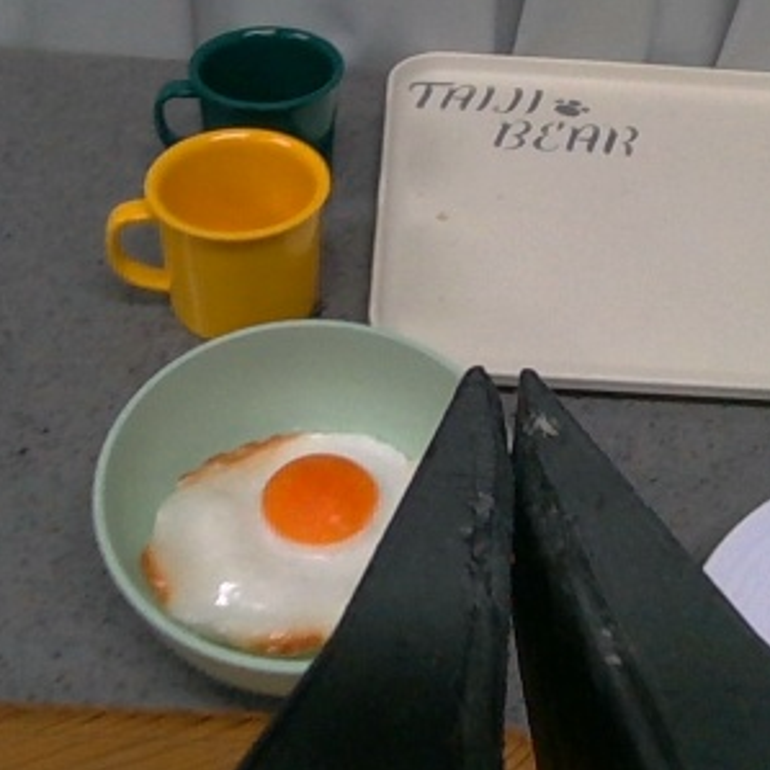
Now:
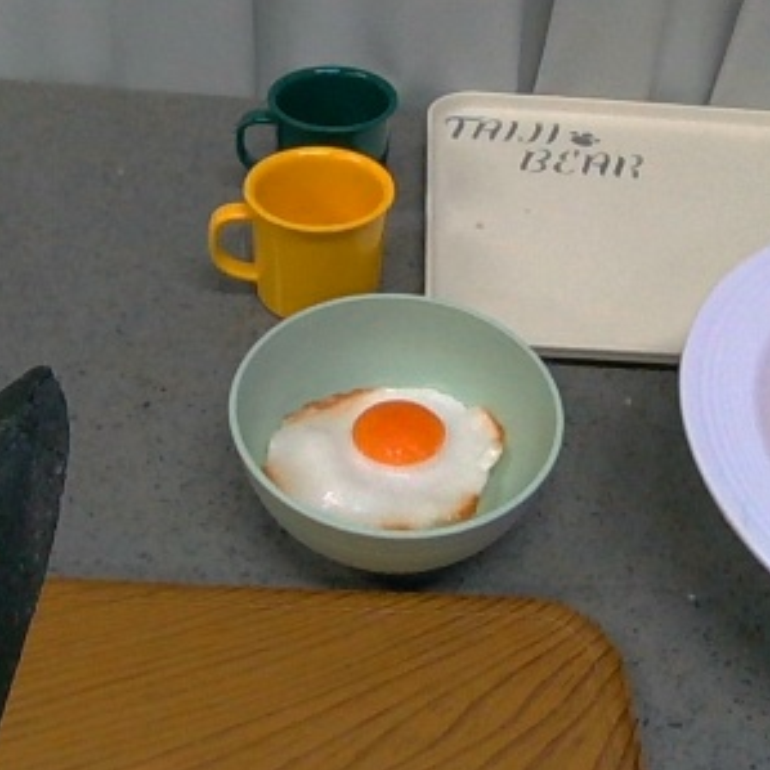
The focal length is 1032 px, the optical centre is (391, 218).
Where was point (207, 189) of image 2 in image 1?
[124, 172]
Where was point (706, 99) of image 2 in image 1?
[714, 59]
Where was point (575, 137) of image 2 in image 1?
[560, 106]
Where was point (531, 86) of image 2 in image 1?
[511, 44]
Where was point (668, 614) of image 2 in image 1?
hidden
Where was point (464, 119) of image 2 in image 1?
[432, 85]
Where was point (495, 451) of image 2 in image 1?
hidden
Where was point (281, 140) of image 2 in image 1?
[206, 117]
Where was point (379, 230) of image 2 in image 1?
[313, 230]
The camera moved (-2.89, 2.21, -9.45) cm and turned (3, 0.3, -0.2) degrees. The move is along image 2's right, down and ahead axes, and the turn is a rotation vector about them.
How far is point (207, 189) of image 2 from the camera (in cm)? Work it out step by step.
Match in image 1: (124, 172)
Lens distortion: small
With the camera's turn undone = (124, 172) rotated by (-3, -0.3, 0.2) degrees = (119, 225)
Disparity in x = 119 - 207 = -88 px
Pixels from centre = 119 - 391 = -272 px
Depth = (focal length * move right - pixels from centre * move ahead) / disparity = (1032 * (-2.89) - (-272) * (-9.45)) / (-88) = (-2982.48 - 2570.4) / (-88) = -5552.88 / (-88) = 63.1 cm
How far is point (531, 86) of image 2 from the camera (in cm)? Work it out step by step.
Match in image 1: (511, 44)
Lens distortion: small
With the camera's turn undone = (511, 44) rotated by (-3, -0.3, 0.2) degrees = (505, 100)
Disparity in x = 505 - 531 = -26 px
Pixels from centre = 505 - 391 = 114 px
Depth = (focal length * move right - pixels from centre * move ahead) / disparity = (1032 * (-2.89) - 114 * (-9.45)) / (-26) = (-2982.48 - (-1077.3)) / (-26) = -1905.18 / (-26) = 73.3 cm
